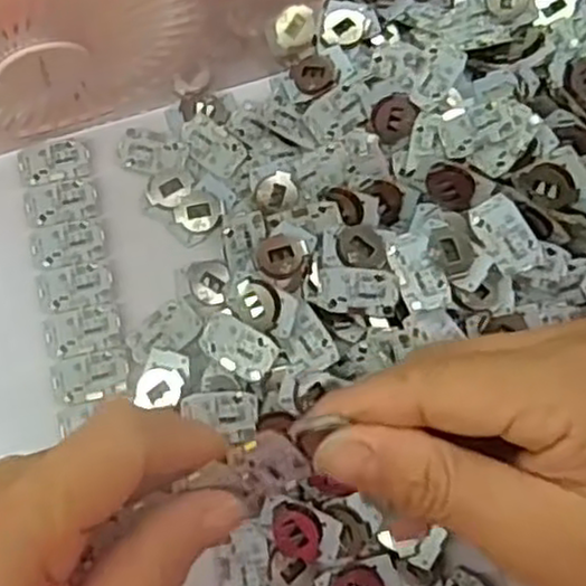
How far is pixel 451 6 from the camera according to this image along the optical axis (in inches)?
13.82

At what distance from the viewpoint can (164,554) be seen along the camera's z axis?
0.725ft

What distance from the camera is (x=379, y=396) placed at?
233 mm

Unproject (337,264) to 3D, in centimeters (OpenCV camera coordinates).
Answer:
(1.6, -1.2, 30.9)

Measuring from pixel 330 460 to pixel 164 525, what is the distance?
0.159ft

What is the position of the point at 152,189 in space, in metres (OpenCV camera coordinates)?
(-0.059, -0.044, 0.325)

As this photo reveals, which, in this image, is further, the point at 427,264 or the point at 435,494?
the point at 427,264

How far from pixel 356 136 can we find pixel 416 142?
0.025m

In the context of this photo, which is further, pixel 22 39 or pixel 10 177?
pixel 10 177

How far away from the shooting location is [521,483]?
0.224 meters

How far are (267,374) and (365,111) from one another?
11.5 cm

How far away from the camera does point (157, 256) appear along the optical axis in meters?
0.323

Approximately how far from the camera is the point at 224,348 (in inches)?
12.19

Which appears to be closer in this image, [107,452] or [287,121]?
[107,452]

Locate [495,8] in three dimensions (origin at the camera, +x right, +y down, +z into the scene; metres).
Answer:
(0.090, -0.126, 0.344)

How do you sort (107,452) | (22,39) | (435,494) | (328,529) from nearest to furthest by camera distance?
1. (107,452)
2. (435,494)
3. (22,39)
4. (328,529)

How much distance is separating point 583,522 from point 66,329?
19.2 cm

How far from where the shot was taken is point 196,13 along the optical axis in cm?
32.5

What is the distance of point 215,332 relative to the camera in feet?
1.019

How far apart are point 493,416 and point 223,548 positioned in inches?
5.22

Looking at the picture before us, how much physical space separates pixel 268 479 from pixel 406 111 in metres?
0.165

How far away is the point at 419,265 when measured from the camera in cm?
30.8

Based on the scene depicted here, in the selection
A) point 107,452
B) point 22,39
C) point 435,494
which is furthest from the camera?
point 22,39
